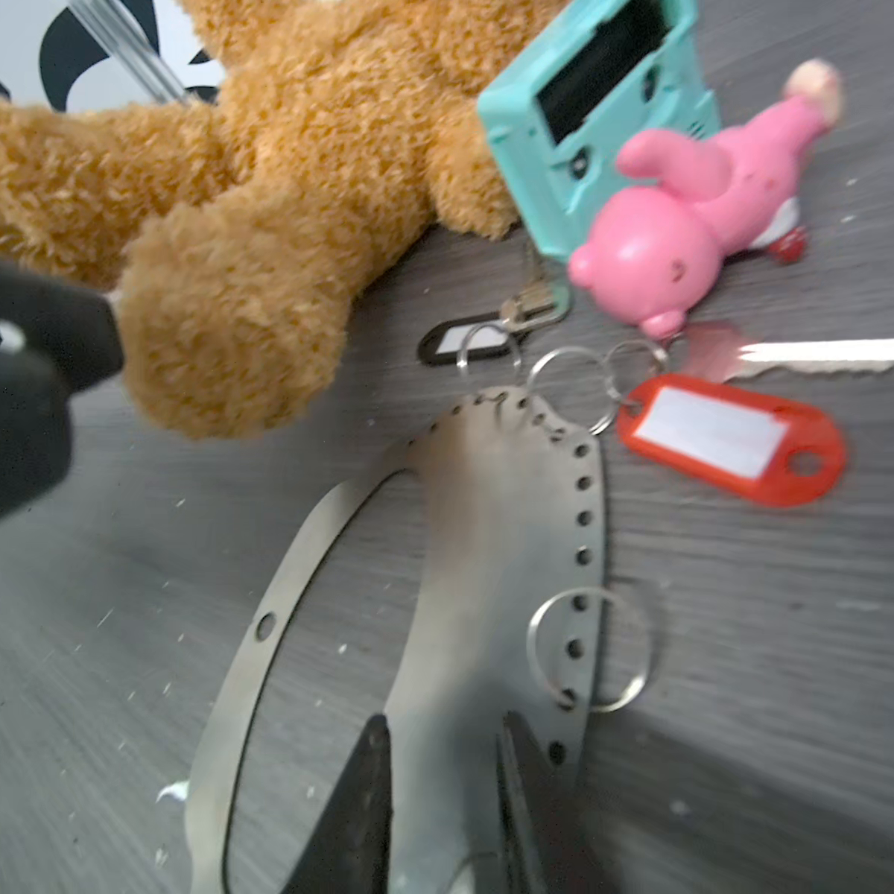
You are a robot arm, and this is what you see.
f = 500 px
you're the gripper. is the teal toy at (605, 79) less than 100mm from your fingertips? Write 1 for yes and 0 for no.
0
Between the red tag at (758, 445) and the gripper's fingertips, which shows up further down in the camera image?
the gripper's fingertips
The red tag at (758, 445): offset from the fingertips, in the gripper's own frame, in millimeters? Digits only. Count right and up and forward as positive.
68, 41, 34
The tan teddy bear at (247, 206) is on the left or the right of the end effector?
left
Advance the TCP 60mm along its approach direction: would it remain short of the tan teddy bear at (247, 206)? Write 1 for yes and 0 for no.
1
